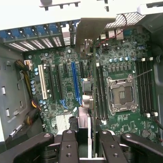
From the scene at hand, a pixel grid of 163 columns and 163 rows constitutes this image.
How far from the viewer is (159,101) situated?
35.0cm

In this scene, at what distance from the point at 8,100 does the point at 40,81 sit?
10.6 cm

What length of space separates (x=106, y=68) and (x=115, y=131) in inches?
6.70

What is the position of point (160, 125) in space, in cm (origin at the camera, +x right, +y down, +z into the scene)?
(18.9, 10.5, 32.4)

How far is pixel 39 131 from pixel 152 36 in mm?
360

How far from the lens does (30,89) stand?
1.077 feet

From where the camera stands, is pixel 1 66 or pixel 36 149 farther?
pixel 1 66

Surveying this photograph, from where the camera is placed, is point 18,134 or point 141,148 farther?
point 18,134

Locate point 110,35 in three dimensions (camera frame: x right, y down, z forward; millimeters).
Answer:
(68, -107, 316)

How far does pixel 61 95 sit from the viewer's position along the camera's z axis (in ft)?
1.11

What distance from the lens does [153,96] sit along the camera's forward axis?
0.36 m

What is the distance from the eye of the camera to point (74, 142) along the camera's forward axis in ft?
0.29

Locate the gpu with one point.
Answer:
(90, 88)

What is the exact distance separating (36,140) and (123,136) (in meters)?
0.06

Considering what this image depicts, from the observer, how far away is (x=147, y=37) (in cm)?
35.0

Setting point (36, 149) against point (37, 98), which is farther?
point (37, 98)

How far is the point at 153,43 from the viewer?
341 mm

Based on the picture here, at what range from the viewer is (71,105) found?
1.134ft
